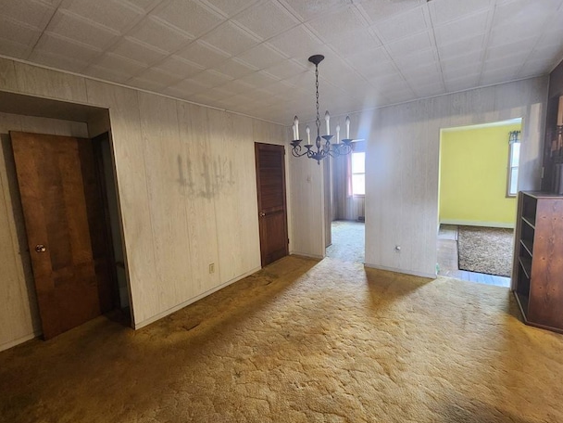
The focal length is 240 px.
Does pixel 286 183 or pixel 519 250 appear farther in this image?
pixel 286 183

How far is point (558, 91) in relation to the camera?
2.39m

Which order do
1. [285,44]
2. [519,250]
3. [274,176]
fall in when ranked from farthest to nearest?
[274,176] > [519,250] > [285,44]

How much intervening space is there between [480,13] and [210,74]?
6.87 ft

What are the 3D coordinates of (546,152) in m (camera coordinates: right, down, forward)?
(2.96, -0.66, 2.71)

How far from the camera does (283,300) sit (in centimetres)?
316

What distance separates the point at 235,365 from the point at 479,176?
23.9 ft

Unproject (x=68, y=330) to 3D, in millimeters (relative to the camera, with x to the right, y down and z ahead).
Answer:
(-2339, 1302, 2678)

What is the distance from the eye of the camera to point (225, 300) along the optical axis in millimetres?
3234

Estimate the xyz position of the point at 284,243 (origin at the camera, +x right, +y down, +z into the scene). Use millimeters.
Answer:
(66, 627, 4807)

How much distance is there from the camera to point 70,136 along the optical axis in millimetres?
2658

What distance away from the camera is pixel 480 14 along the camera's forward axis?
155cm

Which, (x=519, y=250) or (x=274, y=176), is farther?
(x=274, y=176)

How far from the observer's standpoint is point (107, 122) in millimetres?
2430

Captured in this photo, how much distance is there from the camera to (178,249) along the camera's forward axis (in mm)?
3002

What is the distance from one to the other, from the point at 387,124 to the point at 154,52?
10.4 feet

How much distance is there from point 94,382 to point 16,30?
258 cm

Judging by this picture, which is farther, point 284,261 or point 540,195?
point 284,261

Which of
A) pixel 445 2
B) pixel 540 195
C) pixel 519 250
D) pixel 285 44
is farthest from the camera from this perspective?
pixel 519 250

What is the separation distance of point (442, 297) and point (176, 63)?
384 centimetres

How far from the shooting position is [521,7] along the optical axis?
4.91 feet

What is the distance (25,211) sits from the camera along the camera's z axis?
2342mm

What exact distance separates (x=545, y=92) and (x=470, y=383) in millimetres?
3131
